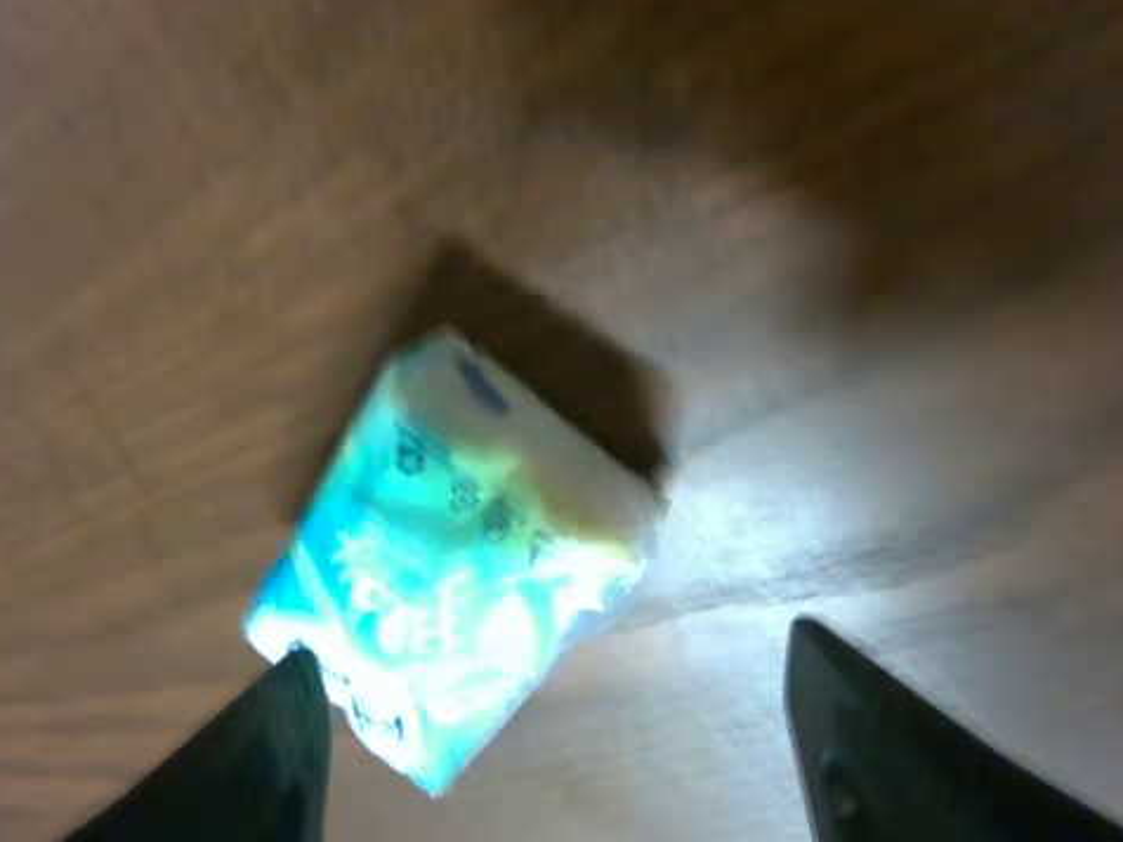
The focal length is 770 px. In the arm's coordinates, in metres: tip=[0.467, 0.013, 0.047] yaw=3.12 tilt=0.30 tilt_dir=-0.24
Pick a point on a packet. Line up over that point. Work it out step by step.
Packet: pixel (458, 560)
Where the gripper would land: (583, 580)
Offset right in the picture ≈ -0.019 m
Offset up in the picture ≈ 0.003 m
Picture right, in the arm's axes = (cos(yaw), sin(yaw)) = (cos(3.12), sin(3.12)) = (-1.000, 0.022)
Picture up, in the arm's axes = (-sin(yaw), cos(yaw)) = (-0.022, -1.000)
Move = offset right × picture right + offset up × picture up = -0.019 × (-1.000, 0.022) + 0.003 × (-0.022, -1.000) = (0.019, -0.003) m
New position = tip + move = (0.467, 0.013) + (0.019, -0.003) = (0.486, 0.010) m
Distance to move = √(0.019² + (-0.003)²) = 0.019 m
Already lined up (within 0.02 m)? 0.019 < 0.02, so yes
